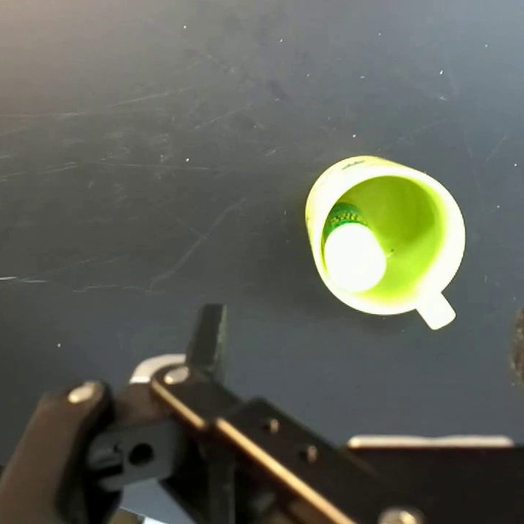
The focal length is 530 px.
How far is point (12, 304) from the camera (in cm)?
41.7
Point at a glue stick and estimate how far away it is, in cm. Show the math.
Position in the image: (354, 257)
Opposite edges: (324, 260), (375, 235)
Span in pixels = sqrt((375 - 324)^2 + (260 - 235)^2) = 57 px
Real span: about 3.1 cm
Depth = focal length * real span / span in pixels = 530 * 3.1 / 57 = 28.8 cm
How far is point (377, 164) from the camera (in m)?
0.312
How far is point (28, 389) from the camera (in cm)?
43.8
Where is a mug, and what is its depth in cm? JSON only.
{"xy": [450, 265], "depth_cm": 30.7}
